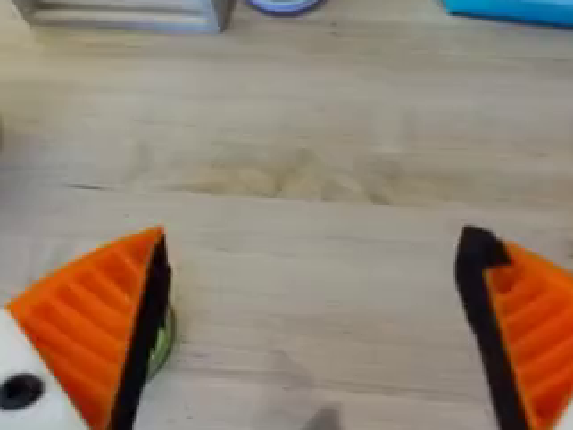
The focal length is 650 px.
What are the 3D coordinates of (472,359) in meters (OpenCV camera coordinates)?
(0.118, 0.092, 0.411)

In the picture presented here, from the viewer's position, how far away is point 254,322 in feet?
1.438

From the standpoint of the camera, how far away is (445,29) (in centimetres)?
54.8

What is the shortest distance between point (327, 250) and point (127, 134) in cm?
19.3

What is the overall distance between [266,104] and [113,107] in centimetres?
12.8

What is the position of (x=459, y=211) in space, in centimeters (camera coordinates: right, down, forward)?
(12.4, -0.3, 46.3)

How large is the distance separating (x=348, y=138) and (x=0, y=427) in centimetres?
41.5

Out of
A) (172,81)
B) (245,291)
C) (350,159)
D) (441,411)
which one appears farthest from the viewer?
(172,81)

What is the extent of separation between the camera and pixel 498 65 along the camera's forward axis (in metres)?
0.523

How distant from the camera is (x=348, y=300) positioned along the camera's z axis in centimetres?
43.9

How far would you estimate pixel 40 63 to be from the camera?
576 millimetres

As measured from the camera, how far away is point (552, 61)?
52.0 centimetres

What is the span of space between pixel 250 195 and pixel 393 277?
123 mm

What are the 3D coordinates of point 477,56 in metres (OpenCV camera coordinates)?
(0.156, -0.130, 0.530)

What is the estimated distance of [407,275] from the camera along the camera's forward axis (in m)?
0.443

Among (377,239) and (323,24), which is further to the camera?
(323,24)

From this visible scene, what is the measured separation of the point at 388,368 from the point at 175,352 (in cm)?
14.0

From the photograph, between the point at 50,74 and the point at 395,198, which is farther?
the point at 50,74

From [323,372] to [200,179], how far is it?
17.6 cm

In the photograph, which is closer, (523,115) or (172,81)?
(523,115)

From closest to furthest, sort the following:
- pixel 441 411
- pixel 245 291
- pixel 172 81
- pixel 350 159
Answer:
pixel 441 411 < pixel 245 291 < pixel 350 159 < pixel 172 81

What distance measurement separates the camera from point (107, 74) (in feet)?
1.844

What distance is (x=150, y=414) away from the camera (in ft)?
1.365
